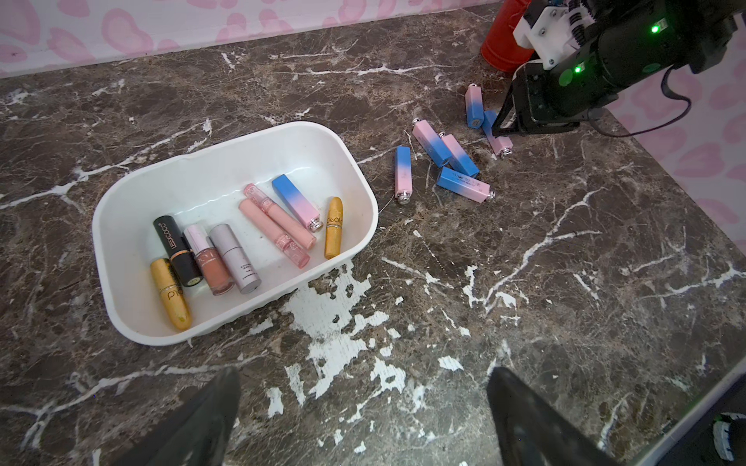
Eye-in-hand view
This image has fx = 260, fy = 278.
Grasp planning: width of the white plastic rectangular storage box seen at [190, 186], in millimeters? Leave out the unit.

167

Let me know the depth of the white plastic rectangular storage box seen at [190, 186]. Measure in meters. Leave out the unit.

0.291

